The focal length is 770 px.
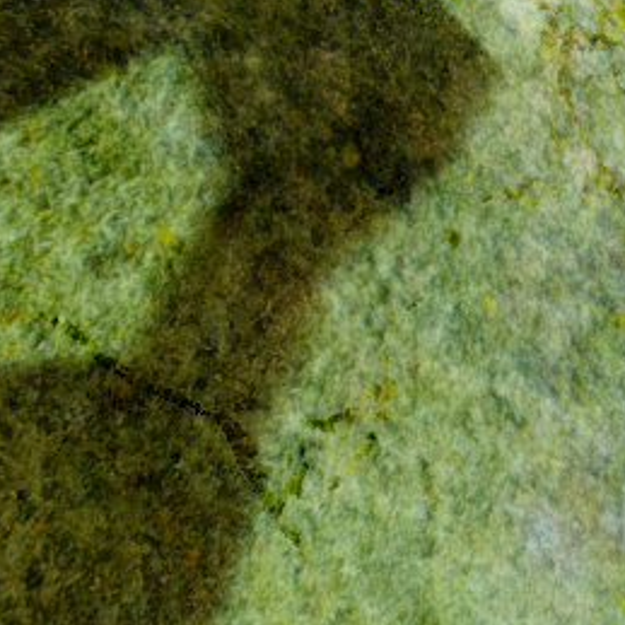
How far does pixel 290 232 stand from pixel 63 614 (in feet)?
3.41

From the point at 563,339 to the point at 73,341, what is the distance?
1547mm

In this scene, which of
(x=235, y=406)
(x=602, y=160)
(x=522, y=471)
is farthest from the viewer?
(x=602, y=160)

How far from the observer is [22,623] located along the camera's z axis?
1890 millimetres

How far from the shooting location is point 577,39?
118 inches

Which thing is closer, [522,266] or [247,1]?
[247,1]

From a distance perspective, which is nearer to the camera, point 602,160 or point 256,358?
point 256,358

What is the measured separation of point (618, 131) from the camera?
9.67 feet

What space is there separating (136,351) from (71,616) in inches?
22.5

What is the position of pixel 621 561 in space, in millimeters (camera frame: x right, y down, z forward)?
(984, 767, 2495)

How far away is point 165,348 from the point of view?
2085mm

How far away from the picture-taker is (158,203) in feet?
6.88

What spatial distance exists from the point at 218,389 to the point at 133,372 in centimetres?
22

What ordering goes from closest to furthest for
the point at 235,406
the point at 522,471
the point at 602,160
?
the point at 235,406 → the point at 522,471 → the point at 602,160

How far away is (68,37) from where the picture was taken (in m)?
2.02

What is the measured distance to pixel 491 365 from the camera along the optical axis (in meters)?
2.48

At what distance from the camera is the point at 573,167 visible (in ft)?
9.18

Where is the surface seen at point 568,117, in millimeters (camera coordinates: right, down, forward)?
(1005, -766, 2847)

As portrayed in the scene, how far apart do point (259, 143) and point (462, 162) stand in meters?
0.75

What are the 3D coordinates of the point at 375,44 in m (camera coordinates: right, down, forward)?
(0.21, -0.92, 2.53)

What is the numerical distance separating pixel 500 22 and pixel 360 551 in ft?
6.41

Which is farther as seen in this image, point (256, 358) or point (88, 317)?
point (256, 358)

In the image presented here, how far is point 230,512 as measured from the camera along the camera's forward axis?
6.91ft
